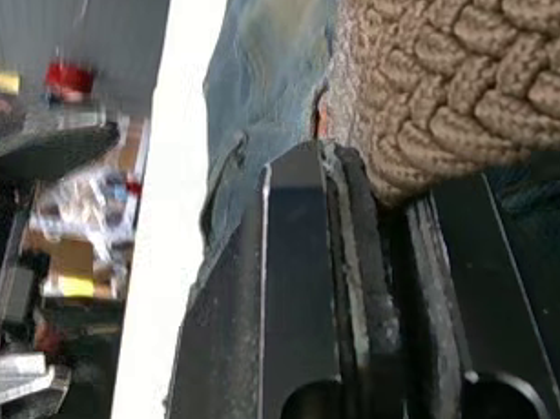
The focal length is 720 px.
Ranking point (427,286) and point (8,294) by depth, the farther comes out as point (8,294).
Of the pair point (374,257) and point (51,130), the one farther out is point (51,130).
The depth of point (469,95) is 62 millimetres.
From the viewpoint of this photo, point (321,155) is 74 millimetres away.
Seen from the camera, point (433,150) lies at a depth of 67 millimetres.
